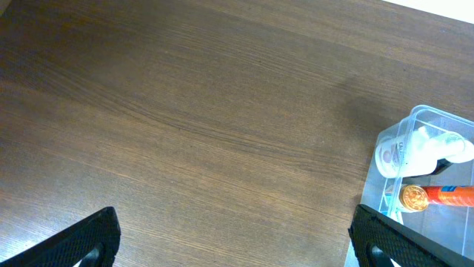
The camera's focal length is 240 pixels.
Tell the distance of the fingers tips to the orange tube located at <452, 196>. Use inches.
I estimate 15.2 in.
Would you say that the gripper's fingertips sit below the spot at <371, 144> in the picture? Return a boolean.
True.
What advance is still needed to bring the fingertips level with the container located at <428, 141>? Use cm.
22.0 cm more.
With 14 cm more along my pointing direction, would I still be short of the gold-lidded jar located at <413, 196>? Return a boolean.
true
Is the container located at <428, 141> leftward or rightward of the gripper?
The answer is right.
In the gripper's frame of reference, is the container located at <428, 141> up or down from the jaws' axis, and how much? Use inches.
Move the gripper 3.2 in down.
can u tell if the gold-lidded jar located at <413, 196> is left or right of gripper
Right for the gold-lidded jar located at <413, 196>.
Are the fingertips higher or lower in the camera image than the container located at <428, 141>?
The fingertips are lower in the camera image.
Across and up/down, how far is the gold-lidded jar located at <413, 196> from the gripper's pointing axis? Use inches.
It's 10.6 in right and 6.9 in down.
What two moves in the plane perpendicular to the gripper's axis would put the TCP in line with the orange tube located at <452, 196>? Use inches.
It's 11.8 in right and 6.0 in down.
